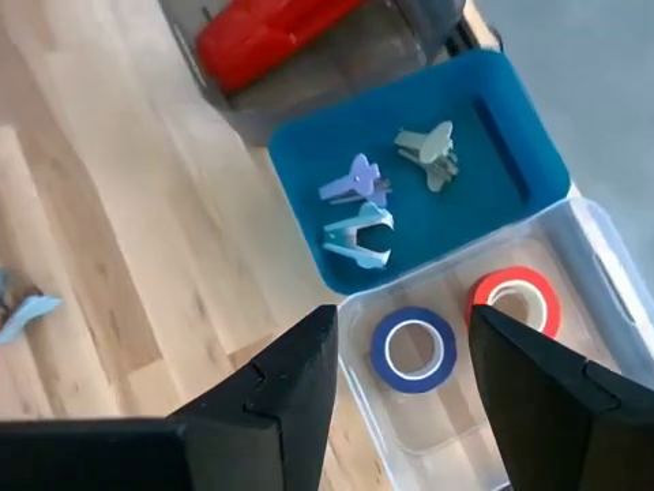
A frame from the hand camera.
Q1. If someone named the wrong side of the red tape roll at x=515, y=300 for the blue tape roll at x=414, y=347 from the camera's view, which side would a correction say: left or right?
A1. left

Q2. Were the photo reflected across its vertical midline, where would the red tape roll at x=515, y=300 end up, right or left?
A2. left

